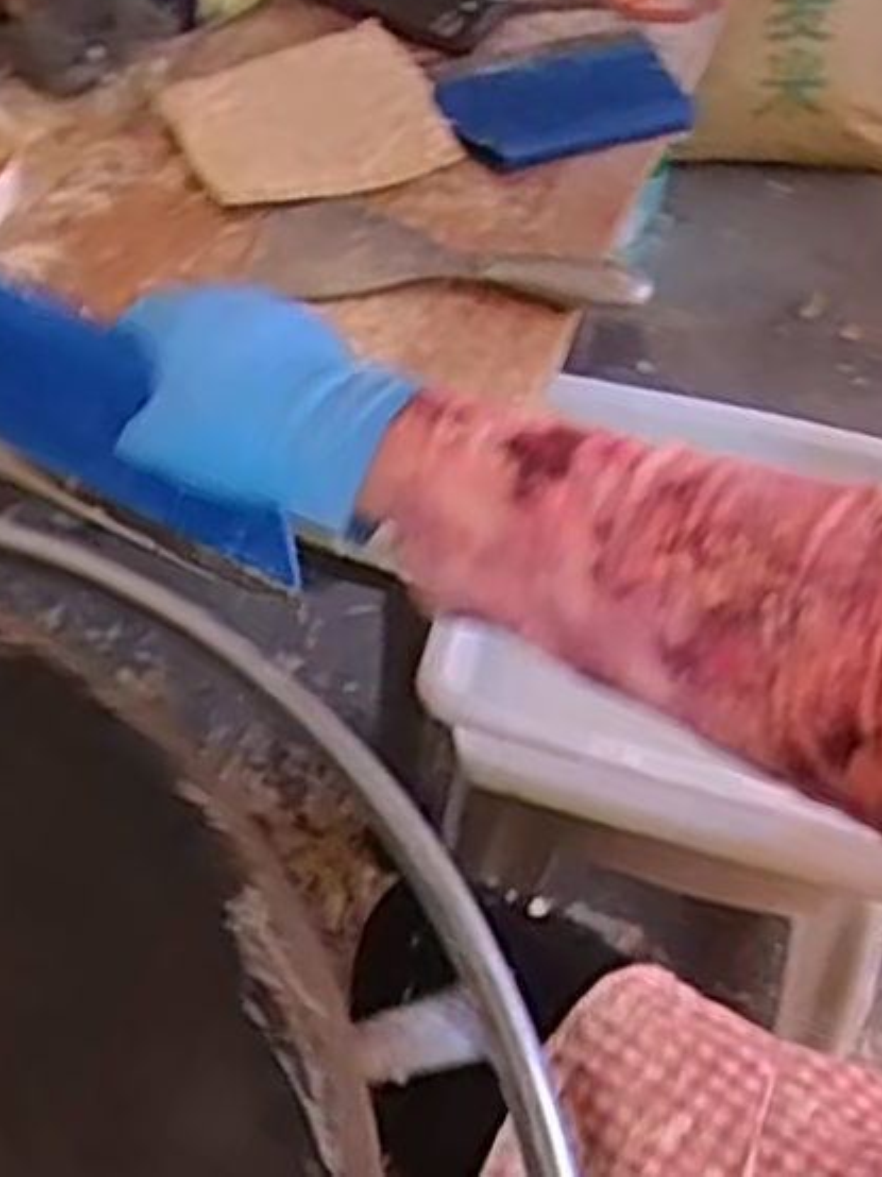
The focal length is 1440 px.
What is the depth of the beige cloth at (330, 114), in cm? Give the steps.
Edges: (189, 165), (433, 87)
True span: about 16.3 cm
Span in the image = sqrt((433 - 189)^2 + (165 - 87)^2) = 256 px
Depth = focal length * true span / span in the image = 1440 * 16.3 / 256 = 91.7 cm
